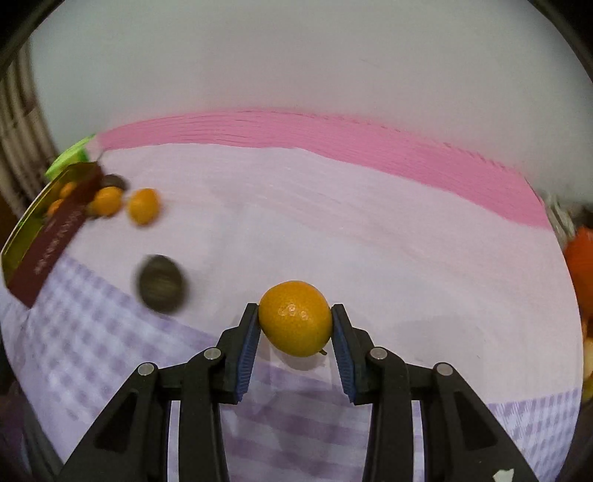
Looking at this photo, what's the depth of the dark round fruit at column 161, row 283? Around 14 cm.
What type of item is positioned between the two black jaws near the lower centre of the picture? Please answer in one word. Fruit
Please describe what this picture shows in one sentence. A black two-fingered gripper is positioned around a round orange-yellow fruit above a cloth-covered surface, with a dark round object, further orange fruits and a reddish-brown box to the left.
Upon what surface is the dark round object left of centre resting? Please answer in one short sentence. It is resting on a cloth with white, pink and purple checked areas.
